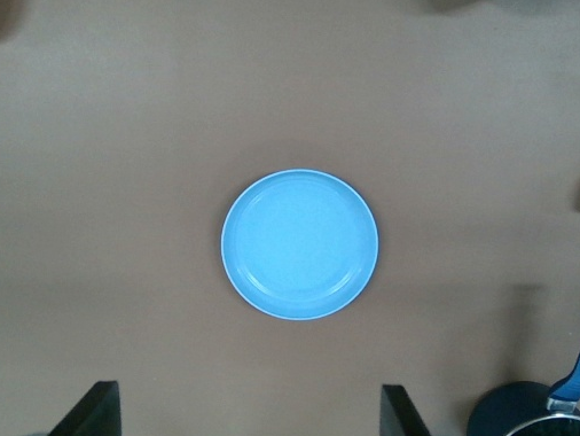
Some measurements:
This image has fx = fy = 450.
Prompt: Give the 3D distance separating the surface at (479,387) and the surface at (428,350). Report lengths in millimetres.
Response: ~100 millimetres

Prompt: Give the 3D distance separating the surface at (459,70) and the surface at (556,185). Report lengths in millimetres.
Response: ~197 millimetres

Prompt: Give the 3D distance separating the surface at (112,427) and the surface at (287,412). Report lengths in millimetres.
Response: ~549 millimetres

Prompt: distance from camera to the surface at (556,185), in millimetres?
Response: ~574 millimetres

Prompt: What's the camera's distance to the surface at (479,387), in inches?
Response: ~25.0 inches

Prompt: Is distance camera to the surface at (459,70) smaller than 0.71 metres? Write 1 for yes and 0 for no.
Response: 1

